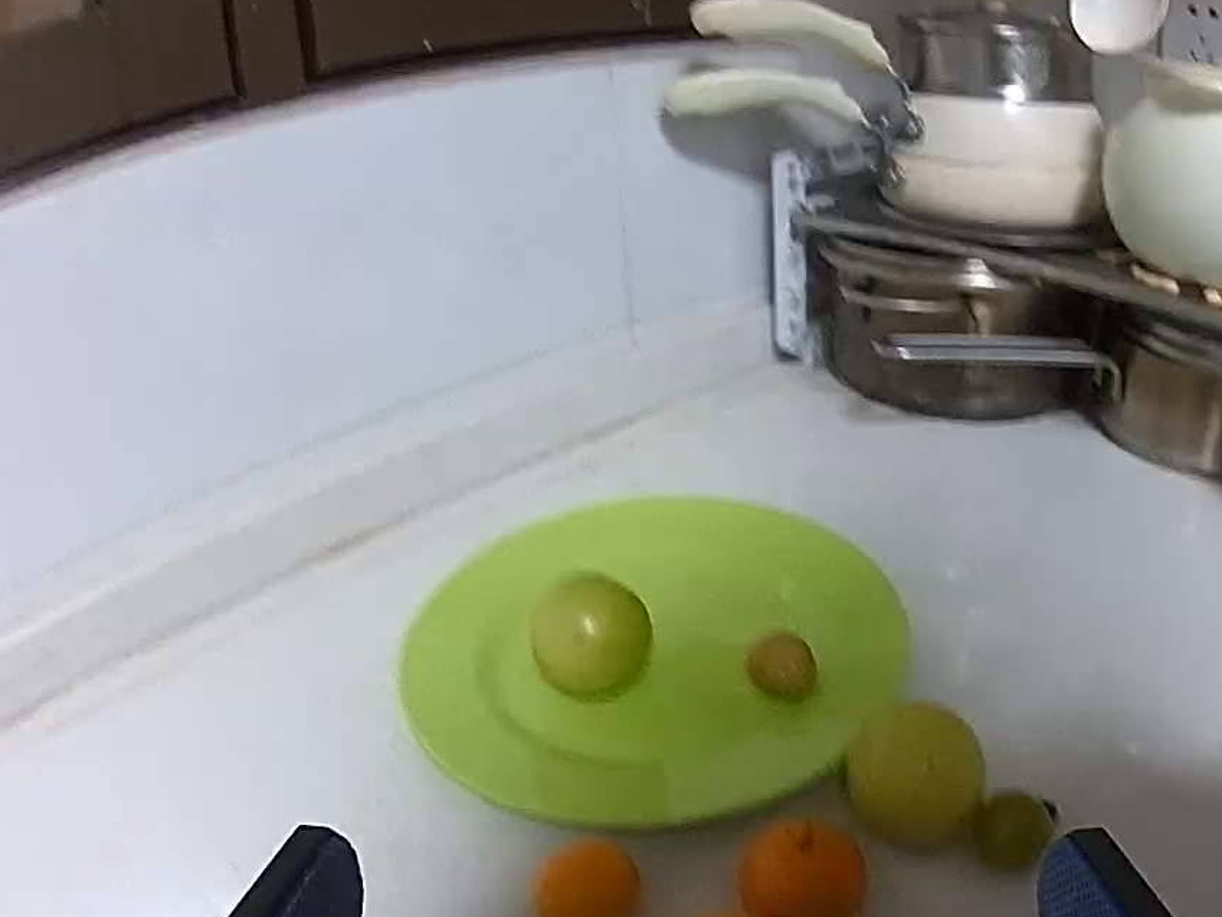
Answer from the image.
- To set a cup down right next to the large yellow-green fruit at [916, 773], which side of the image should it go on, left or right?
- Right
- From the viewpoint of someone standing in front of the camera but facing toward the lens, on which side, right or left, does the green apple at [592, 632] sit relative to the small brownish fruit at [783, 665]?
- Right
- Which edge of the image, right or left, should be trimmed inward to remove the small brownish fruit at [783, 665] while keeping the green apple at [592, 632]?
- Right
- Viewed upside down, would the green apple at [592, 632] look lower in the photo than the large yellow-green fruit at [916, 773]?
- Yes
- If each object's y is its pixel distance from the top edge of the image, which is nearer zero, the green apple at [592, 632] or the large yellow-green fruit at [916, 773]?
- The green apple
